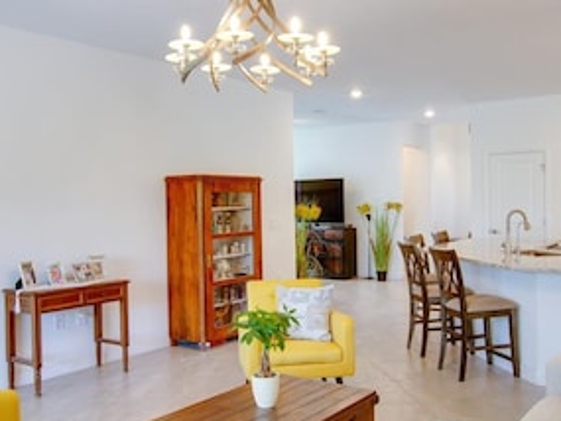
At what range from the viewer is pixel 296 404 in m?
2.92

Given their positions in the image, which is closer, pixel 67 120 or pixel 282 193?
pixel 67 120

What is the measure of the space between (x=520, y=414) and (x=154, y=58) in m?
4.28

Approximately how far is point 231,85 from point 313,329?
3.49m

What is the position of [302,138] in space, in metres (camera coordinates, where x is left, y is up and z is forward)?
(-0.41, 1.34, 11.63)

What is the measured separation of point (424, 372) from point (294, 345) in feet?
4.83

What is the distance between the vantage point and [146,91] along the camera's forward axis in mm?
5919

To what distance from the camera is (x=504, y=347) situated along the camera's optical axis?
195 inches

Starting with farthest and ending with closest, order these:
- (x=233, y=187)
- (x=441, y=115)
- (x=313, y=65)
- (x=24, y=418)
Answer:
(x=441, y=115) → (x=233, y=187) → (x=24, y=418) → (x=313, y=65)

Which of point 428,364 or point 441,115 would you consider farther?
point 441,115

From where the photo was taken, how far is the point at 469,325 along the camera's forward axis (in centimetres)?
522

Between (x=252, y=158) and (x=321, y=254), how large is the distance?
445 centimetres

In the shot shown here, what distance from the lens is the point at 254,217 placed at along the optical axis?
6.63 meters

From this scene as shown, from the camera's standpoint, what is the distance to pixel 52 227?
513 centimetres

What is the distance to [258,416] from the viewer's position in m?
2.76

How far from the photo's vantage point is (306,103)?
8355 millimetres

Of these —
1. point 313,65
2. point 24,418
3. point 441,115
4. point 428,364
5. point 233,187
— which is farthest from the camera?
point 441,115

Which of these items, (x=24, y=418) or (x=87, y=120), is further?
(x=87, y=120)

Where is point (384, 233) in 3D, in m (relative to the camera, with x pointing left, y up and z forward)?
(-1.79, -0.39, 10.59)

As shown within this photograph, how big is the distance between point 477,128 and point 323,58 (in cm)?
574

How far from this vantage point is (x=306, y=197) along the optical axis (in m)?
11.4

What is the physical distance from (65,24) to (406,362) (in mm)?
3877

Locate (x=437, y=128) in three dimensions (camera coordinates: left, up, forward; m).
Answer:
(-2.84, 1.47, 11.13)
